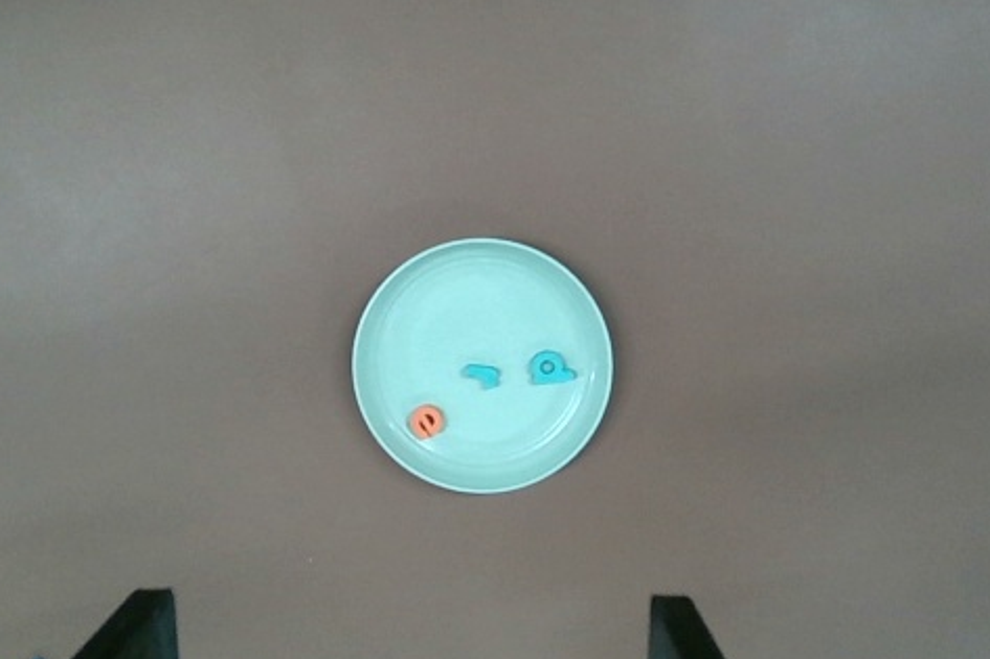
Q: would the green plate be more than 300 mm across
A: Nope.
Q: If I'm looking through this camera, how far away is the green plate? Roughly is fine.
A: 633 mm.
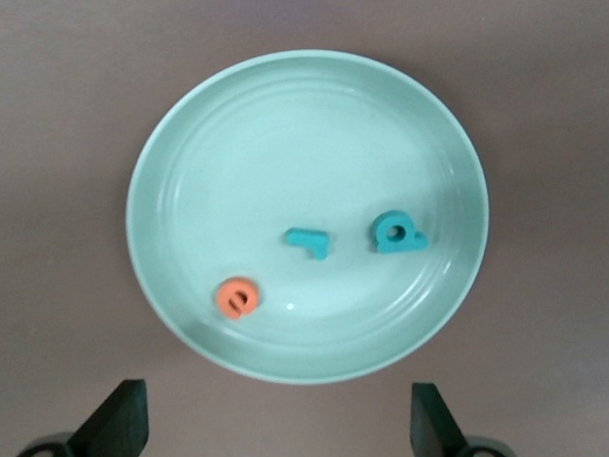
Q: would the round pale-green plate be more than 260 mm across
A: Nope.
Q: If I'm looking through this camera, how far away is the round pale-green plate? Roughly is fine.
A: 245 mm.
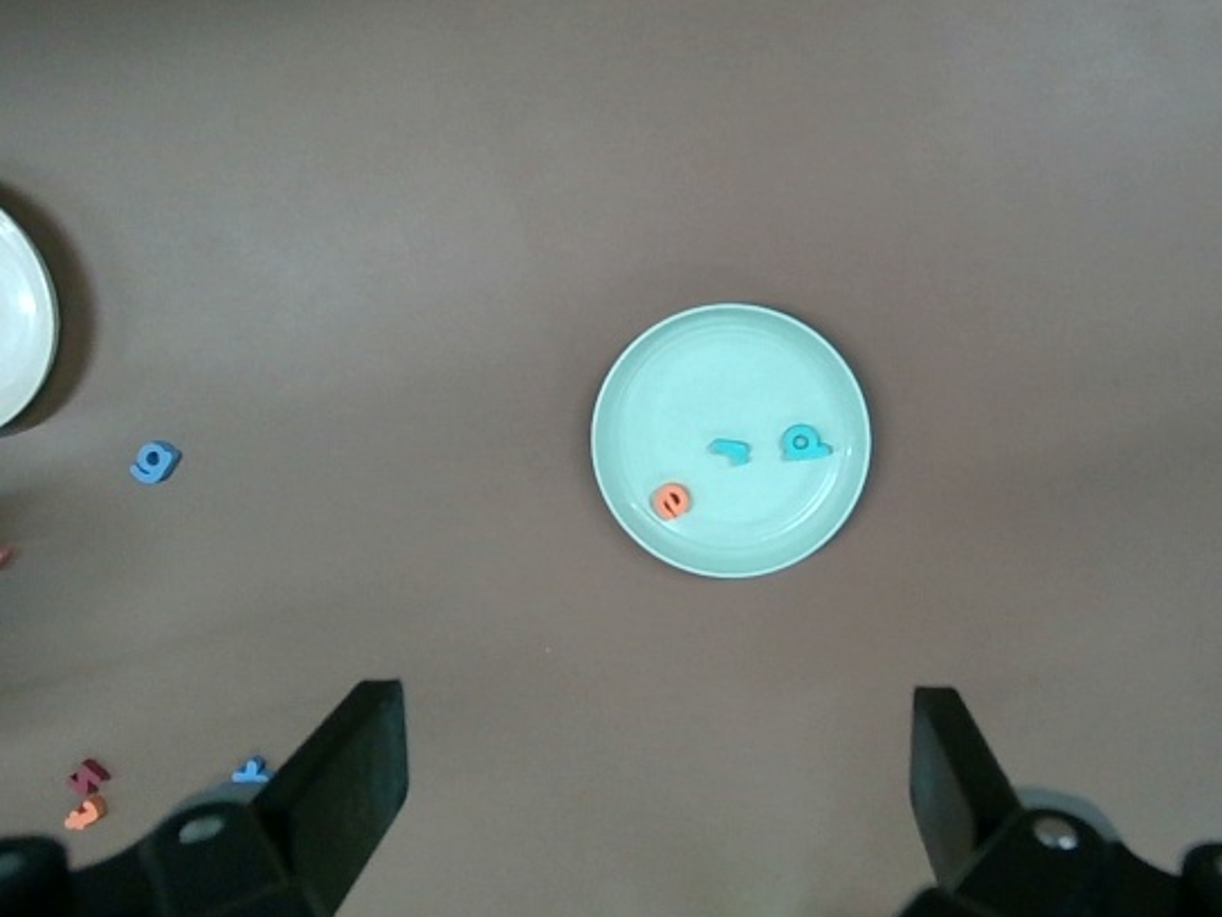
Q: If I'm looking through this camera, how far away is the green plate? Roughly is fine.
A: 649 mm.
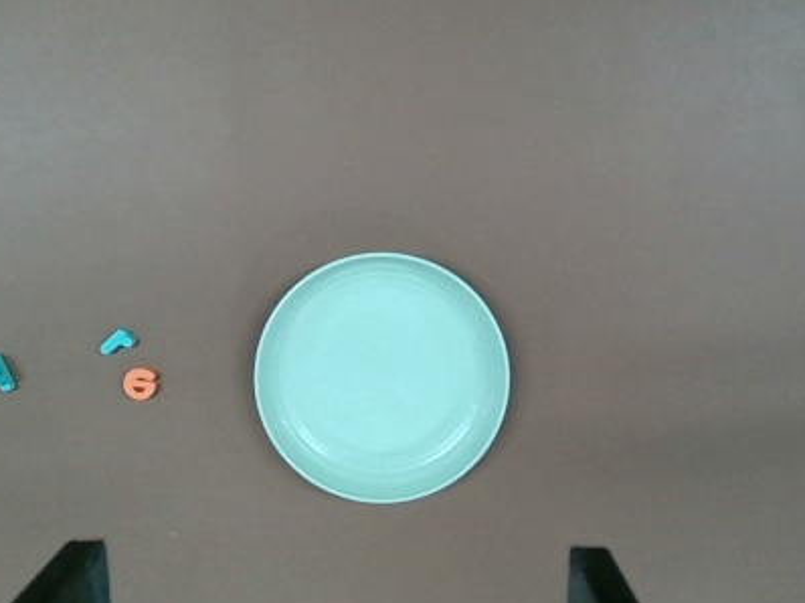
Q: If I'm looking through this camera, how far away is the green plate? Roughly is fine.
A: 629 mm.
